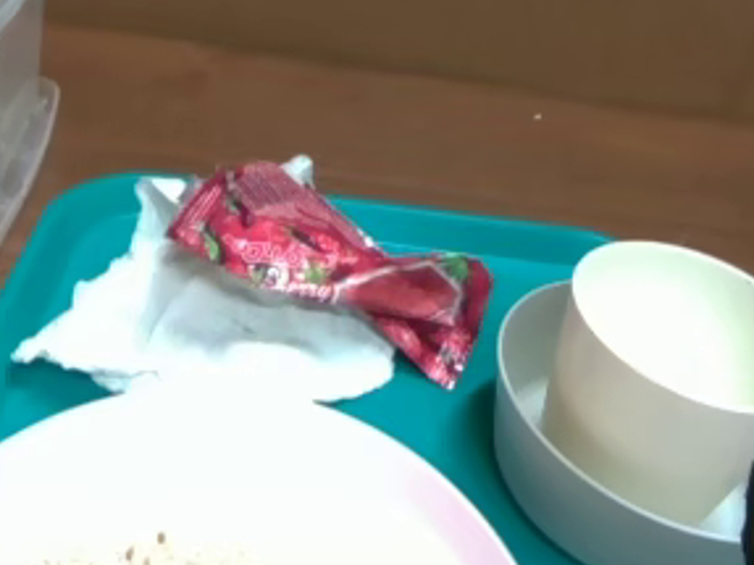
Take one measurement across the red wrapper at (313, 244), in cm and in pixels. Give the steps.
Physical size ≈ 13.5 cm
Edge pixels: (199, 184), (478, 332)
Apparent size = √((478 - 199)² + (332 - 184)²) = 316 px
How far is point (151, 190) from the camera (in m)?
0.354
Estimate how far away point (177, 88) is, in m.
0.540
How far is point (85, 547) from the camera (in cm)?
25.0
